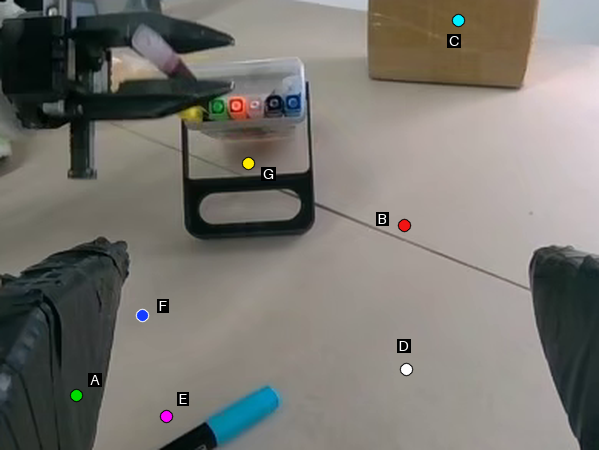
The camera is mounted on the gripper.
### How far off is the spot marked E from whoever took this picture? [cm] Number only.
26.1

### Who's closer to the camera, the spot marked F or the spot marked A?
spot marked A

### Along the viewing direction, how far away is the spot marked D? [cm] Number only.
27.6

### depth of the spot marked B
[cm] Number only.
37.0

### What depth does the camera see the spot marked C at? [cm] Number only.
50.8

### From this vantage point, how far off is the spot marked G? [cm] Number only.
43.8

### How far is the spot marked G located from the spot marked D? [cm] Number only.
21.4

